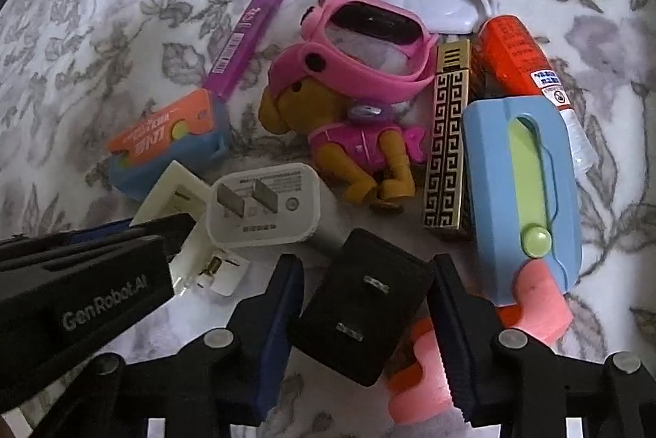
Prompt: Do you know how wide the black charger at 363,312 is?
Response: 2.7 cm

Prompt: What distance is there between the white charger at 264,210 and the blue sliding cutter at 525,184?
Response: 8.7 cm

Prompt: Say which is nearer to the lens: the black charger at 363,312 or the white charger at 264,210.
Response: the black charger

